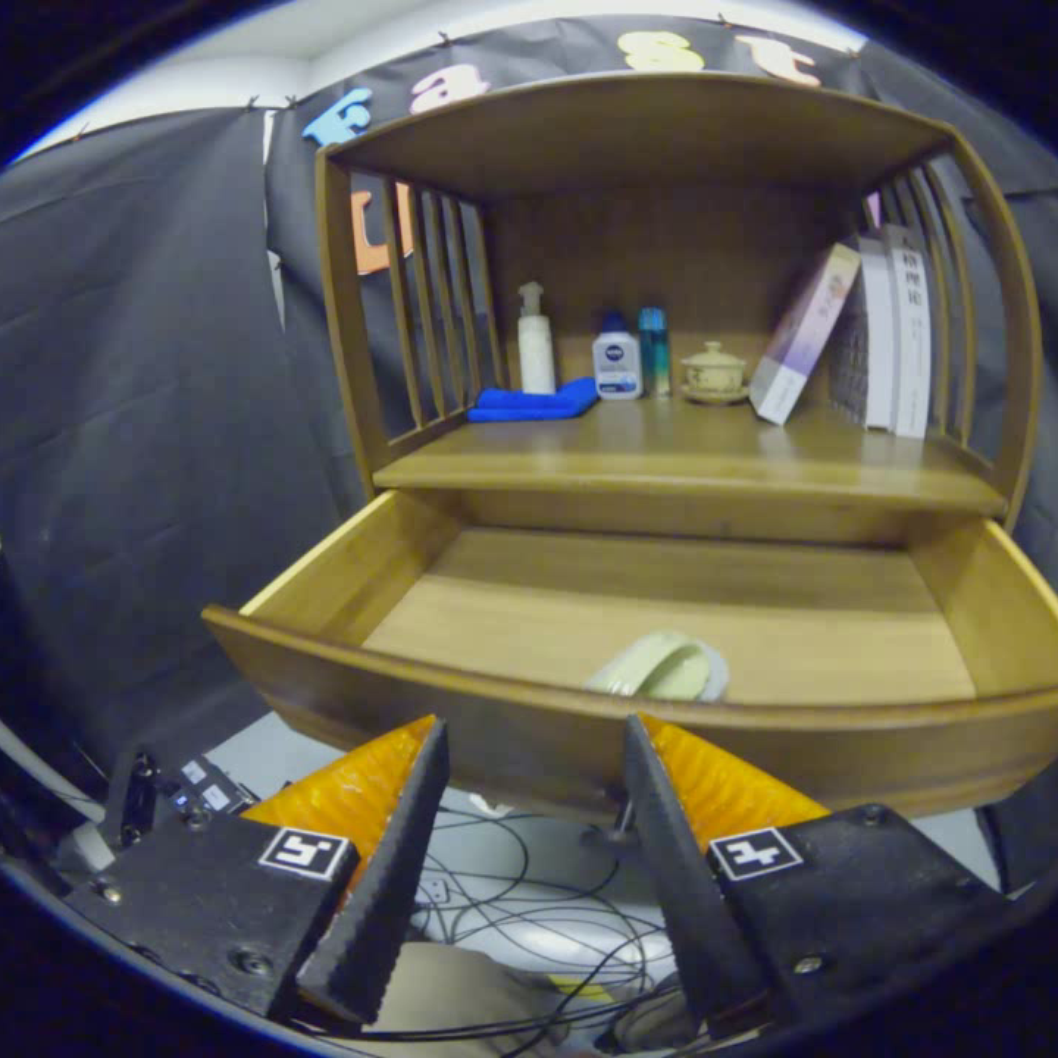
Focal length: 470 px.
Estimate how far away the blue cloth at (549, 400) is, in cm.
57.3
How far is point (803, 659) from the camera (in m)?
0.293
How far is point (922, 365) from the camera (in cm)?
32.7
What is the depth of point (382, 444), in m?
0.406
